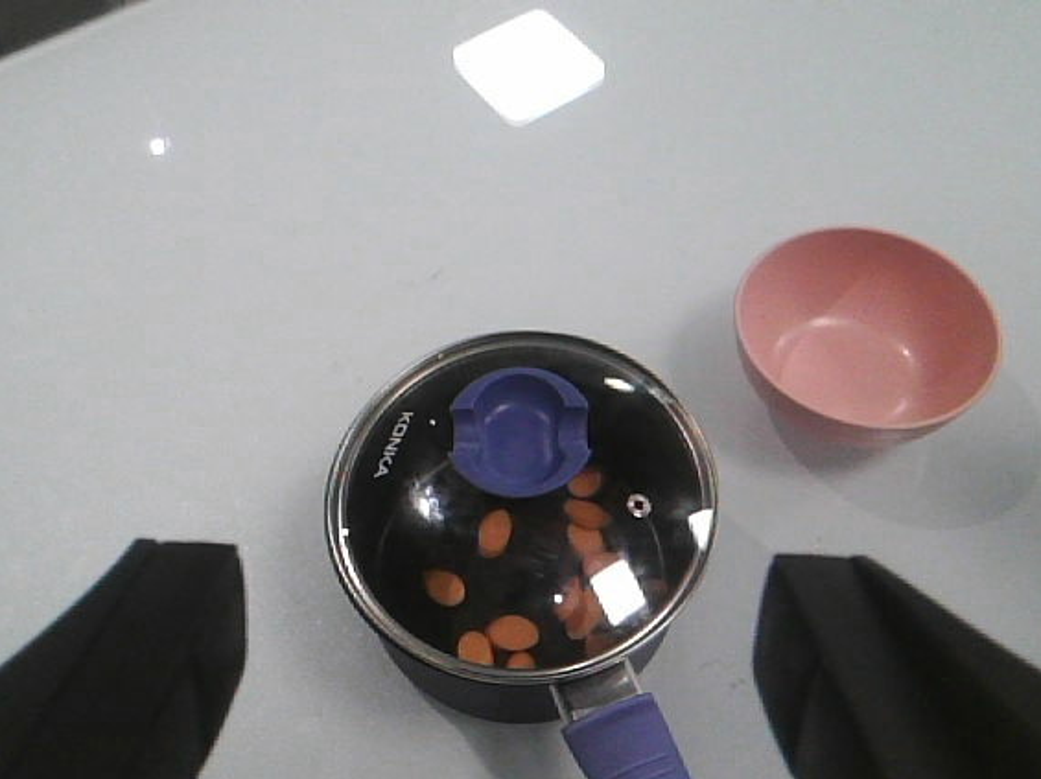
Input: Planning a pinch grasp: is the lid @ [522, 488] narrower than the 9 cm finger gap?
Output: no
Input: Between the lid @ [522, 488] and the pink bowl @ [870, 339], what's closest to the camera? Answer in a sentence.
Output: In this photo, of the lid @ [522, 488] and the pink bowl @ [870, 339], the one closer to the camera is the lid.
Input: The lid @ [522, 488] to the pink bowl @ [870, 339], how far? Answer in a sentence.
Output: The actual distance between the lid @ [522, 488] and the pink bowl @ [870, 339] is close to 28.8 cm.
